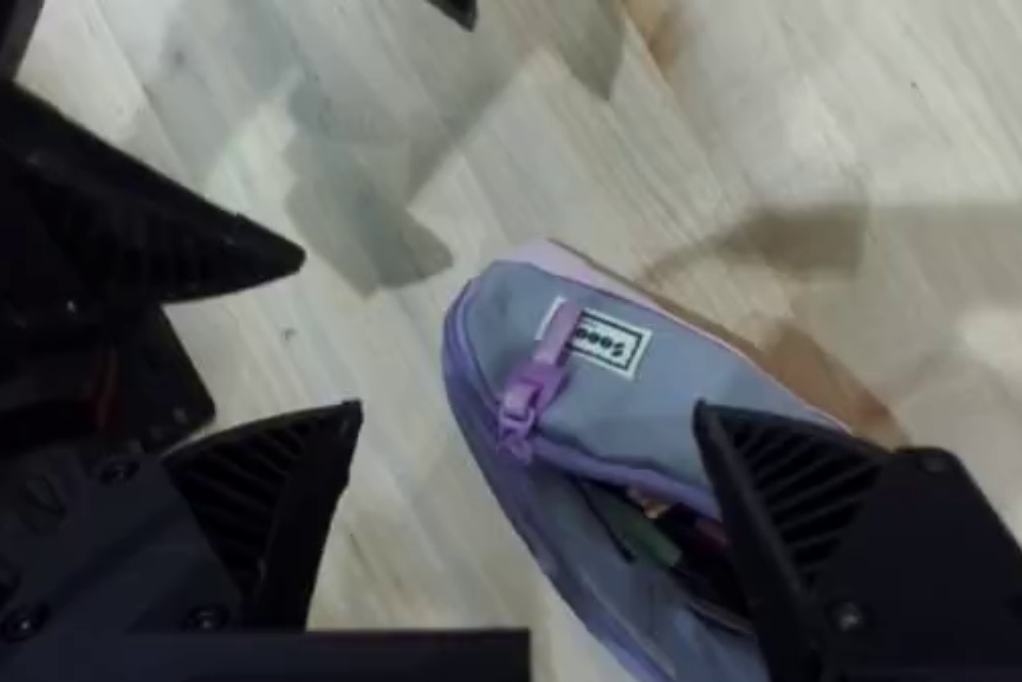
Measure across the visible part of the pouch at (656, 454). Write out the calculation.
True span ≈ 10.7 cm
Edge pixels: (559, 589), (733, 348)
Span in the image = √((733 − 559)² + (589 − 348)²) = 297 px
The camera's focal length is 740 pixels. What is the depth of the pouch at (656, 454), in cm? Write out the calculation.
Depth = focal length × true span / span in the image = 740 × 10.7 / 297 = 26.7 cm
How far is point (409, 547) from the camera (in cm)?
38.2
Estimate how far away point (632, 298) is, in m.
0.296
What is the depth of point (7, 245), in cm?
20.6
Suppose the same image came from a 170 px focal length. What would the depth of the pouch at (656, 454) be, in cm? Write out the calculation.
Depth = focal length × true span / span in the image = 170 × 10.7 / 297 = 6.1 cm
